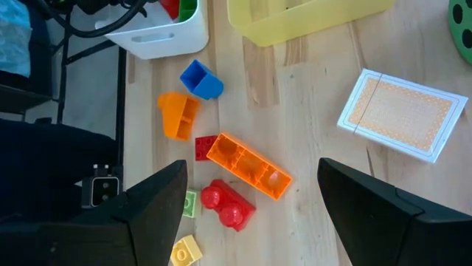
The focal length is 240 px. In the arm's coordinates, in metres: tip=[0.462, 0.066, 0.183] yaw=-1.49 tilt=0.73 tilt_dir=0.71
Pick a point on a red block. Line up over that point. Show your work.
Red block: at (222, 199)
Going straight down, the gripper lands at: (322, 179)
Offset right in the image ≈ -0.109 m
Offset up in the image ≈ -0.023 m
Image right, in the arm's axes = (cos(yaw), sin(yaw)) = (cos(-1.49), sin(-1.49)) = (0.081, -0.997)
Image up, in the arm's axes = (-sin(yaw), cos(yaw)) = (0.997, 0.081)
Move = offset right × image right + offset up × image up = -0.109 × (0.081, -0.997) + (-0.023) × (0.997, 0.081) = (-0.032, 0.107) m
New position = tip + move = (0.462, 0.066) + (-0.032, 0.107) = (0.430, 0.173) m
Distance to move = √((-0.032)² + 0.107²) = 0.112 m
Lined up before the move (within 0.02 m)? 0.112 ≥ 0.02, so no
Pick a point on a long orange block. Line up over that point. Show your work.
Long orange block: at (230, 154)
Going straight down, the gripper lands at: (322, 179)
Offset right in the image ≈ -0.091 m
Offset up in the image ≈ 0.028 m
Image right, in the arm's axes = (cos(yaw), sin(yaw)) = (cos(-1.49), sin(-1.49)) = (0.081, -0.997)
Image up, in the arm's axes = (-sin(yaw), cos(yaw)) = (0.997, 0.081)
Move = offset right × image right + offset up × image up = -0.091 × (0.081, -0.997) + 0.028 × (0.997, 0.081) = (0.021, 0.093) m
New position = tip + move = (0.462, 0.066) + (0.021, 0.093) = (0.483, 0.159) m
Distance to move = √(0.021² + 0.093²) = 0.095 m
Lined up before the move (within 0.02 m)? 0.095 ≥ 0.02, so no
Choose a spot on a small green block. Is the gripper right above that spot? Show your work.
Small green block: at (192, 207)
Going straight down, the gripper lands at: (322, 179)
Offset right in the image ≈ -0.157 m
Offset up in the image ≈ -0.034 m
Image right, in the arm's axes = (cos(yaw), sin(yaw)) = (cos(-1.49), sin(-1.49)) = (0.081, -0.997)
Image up, in the arm's axes = (-sin(yaw), cos(yaw)) = (0.997, 0.081)
Move = offset right × image right + offset up × image up = -0.157 × (0.081, -0.997) + (-0.034) × (0.997, 0.081) = (-0.047, 0.154) m
New position = tip + move = (0.462, 0.066) + (-0.047, 0.154) = (0.415, 0.220) m
Distance to move = √((-0.047)² + 0.154²) = 0.161 m
Lined up (within 0.02 m)? 0.161 ≥ 0.02, so no
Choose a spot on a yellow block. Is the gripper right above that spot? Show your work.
Yellow block: at (182, 250)
Going straight down, the gripper lands at: (322, 179)
Offset right in the image ≈ -0.171 m
Offset up in the image ≈ -0.089 m
Image right, in the arm's axes = (cos(yaw), sin(yaw)) = (cos(-1.49), sin(-1.49)) = (0.081, -0.997)
Image up, in the arm's axes = (-sin(yaw), cos(yaw)) = (0.997, 0.081)
Move = offset right × image right + offset up × image up = -0.171 × (0.081, -0.997) + (-0.089) × (0.997, 0.081) = (-0.103, 0.163) m
New position = tip + move = (0.462, 0.066) + (-0.103, 0.163) = (0.359, 0.229) m
Distance to move = √((-0.103)² + 0.163²) = 0.193 m
Lined up (within 0.02 m)? 0.193 ≥ 0.02, so no
